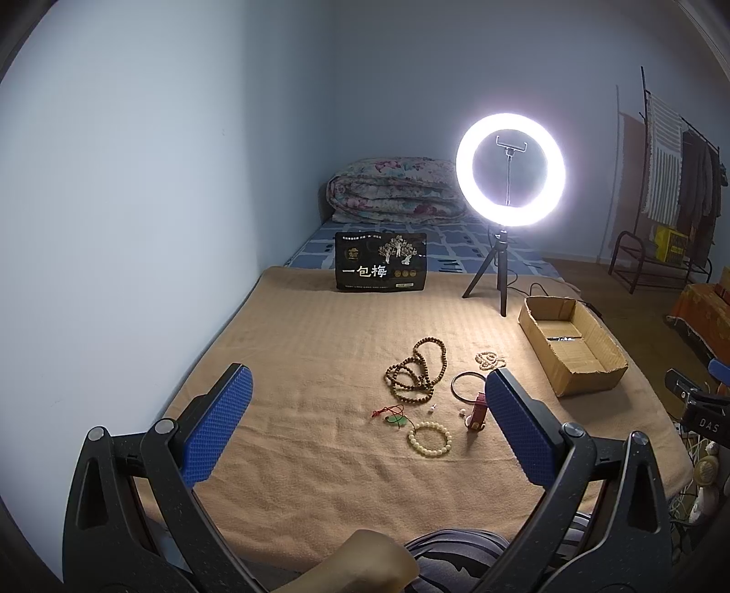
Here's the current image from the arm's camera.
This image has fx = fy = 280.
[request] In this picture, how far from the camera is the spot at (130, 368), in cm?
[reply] Approx. 31 cm
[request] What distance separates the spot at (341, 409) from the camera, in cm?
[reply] Approx. 40 cm
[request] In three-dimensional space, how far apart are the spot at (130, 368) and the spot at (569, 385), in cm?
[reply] Approx. 71 cm
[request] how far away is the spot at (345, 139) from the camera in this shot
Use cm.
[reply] Approx. 162 cm
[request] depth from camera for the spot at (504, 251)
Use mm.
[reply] Approx. 619 mm
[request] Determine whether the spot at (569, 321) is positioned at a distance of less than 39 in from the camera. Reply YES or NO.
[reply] YES
